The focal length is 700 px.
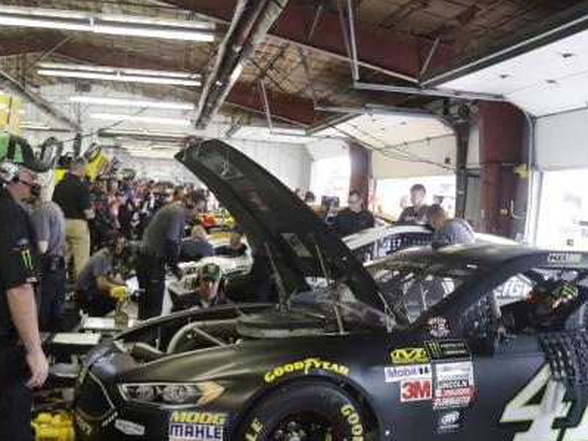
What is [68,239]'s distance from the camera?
27.7ft

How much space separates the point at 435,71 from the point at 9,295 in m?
6.86

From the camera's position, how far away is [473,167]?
12312mm

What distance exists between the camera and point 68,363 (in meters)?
4.73

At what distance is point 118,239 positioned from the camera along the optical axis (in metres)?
12.5

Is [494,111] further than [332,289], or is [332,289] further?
[494,111]

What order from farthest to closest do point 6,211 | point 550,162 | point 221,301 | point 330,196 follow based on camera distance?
point 330,196 → point 550,162 → point 221,301 → point 6,211

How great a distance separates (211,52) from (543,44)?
8639 mm

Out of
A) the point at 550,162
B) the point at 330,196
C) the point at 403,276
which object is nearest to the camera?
the point at 403,276

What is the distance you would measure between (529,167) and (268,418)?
27.9ft

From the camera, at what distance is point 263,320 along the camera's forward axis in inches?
153

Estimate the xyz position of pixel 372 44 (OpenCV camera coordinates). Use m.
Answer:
(1.04, -2.38, 9.97)

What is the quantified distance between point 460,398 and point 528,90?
6541 mm

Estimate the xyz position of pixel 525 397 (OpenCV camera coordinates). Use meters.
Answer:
(1.18, 0.91, 3.61)

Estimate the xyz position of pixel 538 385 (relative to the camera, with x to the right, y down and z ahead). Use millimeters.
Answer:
(1249, 858, 3634)

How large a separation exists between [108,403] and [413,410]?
149cm

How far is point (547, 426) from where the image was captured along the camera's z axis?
3.68 m

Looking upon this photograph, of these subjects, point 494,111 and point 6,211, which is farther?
point 494,111

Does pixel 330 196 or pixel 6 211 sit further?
pixel 330 196

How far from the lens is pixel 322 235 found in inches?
145

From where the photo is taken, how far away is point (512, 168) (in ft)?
36.2

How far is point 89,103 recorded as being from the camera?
18.9 m

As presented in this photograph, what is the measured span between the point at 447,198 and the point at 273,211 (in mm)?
11813
